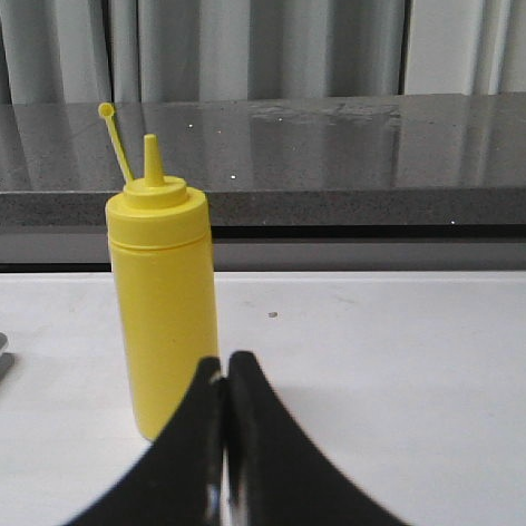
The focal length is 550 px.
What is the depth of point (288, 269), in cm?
61.4
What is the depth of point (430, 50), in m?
1.06
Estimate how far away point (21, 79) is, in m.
1.16
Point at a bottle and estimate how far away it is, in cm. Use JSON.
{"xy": [158, 216], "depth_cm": 31.1}
